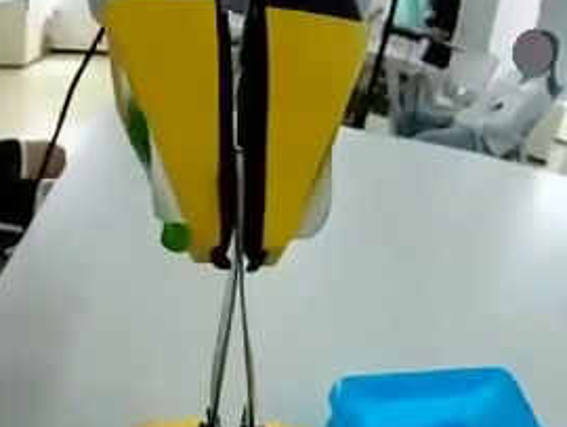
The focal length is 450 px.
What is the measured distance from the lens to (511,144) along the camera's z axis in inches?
77.46

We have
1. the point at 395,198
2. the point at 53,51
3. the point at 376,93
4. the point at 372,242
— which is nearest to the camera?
the point at 372,242

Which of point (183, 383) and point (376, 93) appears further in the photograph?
point (376, 93)

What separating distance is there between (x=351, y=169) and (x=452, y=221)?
0.16m

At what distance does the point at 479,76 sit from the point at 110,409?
3524mm

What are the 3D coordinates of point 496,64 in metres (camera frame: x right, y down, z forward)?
(1.750, -1.198, 3.169)

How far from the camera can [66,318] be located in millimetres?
268

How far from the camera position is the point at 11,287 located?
10.89 inches

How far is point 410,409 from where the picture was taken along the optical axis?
22.9cm

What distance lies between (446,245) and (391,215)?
0.242 feet

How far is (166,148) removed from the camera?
2.77 inches

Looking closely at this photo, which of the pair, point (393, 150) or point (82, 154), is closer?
point (82, 154)

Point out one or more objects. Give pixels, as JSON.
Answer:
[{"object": "tweezers", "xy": [236, 316]}]

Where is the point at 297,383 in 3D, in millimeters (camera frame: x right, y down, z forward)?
(10, 108, 269)

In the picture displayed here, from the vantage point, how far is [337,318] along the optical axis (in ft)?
1.09

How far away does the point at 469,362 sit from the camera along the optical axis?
0.32 m

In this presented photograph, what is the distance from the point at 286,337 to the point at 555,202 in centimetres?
65.5

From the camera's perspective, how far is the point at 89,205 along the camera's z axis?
39.6cm
